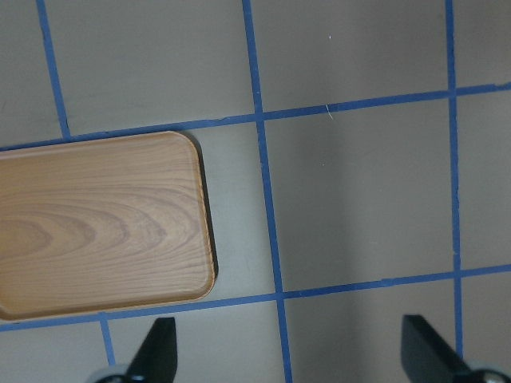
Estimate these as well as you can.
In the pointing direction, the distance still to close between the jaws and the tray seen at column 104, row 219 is 0.318 m.
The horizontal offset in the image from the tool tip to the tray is 0.211 m left.
